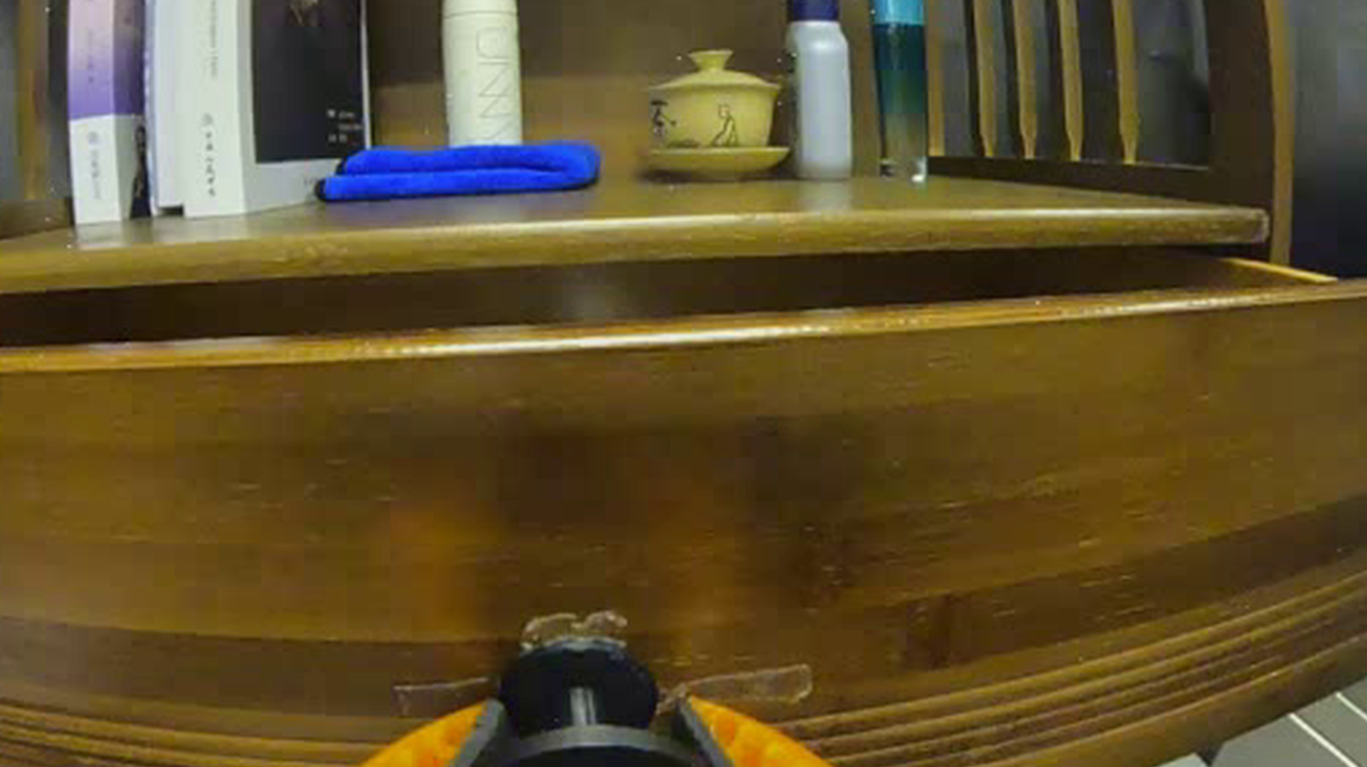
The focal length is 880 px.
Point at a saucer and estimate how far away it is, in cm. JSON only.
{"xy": [719, 165], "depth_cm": 46.8}
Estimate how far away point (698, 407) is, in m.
0.134
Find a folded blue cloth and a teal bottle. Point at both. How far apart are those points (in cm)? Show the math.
Folded blue cloth: pixel (458, 170), depth ≈ 44.2 cm
Teal bottle: pixel (900, 79), depth ≈ 49.6 cm
Difference across the image ≈ 27.2 cm
Depth difference = 49.6 - 44.2 = 5.4 cm
Distance = √(difference across the image² + depth difference²) = √(27.2² + 5.4²) = 27.7 cm
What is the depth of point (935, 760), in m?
0.152
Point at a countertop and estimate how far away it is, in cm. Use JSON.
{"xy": [563, 227], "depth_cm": 25.5}
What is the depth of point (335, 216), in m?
0.331
